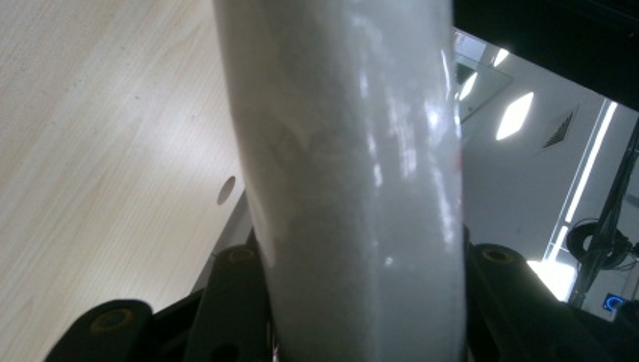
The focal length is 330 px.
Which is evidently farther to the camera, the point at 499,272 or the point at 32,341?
the point at 32,341

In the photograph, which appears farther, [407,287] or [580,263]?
[580,263]

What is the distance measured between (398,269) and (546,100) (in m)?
3.48

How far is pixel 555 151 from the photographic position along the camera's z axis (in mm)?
2574

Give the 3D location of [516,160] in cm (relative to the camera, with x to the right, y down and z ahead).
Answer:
(169.5, -17.5, 280.3)

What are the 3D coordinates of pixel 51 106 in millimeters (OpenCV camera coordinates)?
(-141, -39, 172)

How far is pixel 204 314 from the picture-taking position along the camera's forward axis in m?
0.06

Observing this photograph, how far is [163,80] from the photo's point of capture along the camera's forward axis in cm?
24.8

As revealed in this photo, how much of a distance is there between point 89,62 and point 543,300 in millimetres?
226

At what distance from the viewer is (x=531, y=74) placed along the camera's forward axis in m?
3.08

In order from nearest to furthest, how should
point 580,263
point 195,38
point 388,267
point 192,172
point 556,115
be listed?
point 388,267 → point 195,38 → point 192,172 → point 580,263 → point 556,115

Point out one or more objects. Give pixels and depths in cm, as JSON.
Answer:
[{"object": "bag", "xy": [354, 187], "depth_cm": 5.7}]

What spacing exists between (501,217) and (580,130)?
0.88 m

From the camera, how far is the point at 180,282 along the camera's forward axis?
0.49 meters

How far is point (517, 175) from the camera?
2.73 meters

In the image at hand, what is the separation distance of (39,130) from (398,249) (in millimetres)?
199

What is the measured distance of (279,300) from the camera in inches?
2.55

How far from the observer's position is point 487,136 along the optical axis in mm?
3146
